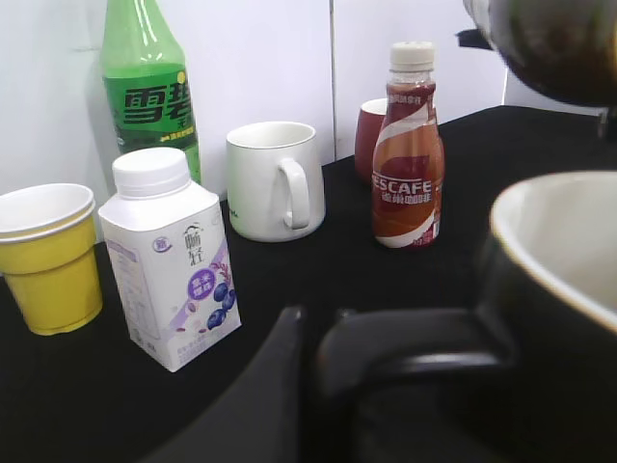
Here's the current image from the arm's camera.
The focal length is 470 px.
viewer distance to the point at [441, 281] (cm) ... 33.7
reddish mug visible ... 1.
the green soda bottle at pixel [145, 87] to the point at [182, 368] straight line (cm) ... 18.9
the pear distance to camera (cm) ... No pear in this image.
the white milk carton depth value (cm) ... 25.1
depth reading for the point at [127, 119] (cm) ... 33.5
